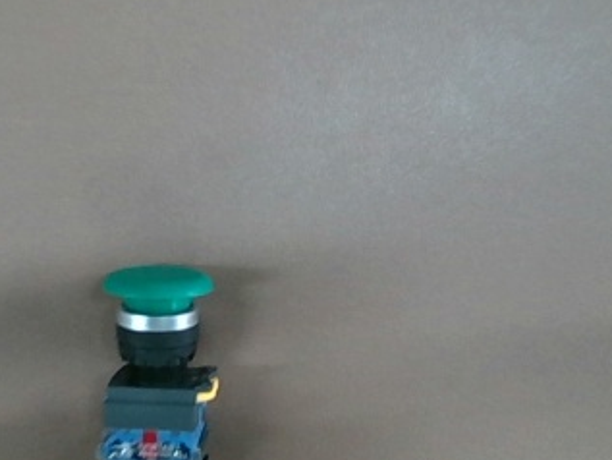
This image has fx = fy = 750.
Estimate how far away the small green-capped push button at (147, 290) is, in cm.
26.2
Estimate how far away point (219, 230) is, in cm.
28.1
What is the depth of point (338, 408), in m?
0.282
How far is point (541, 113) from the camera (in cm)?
27.4
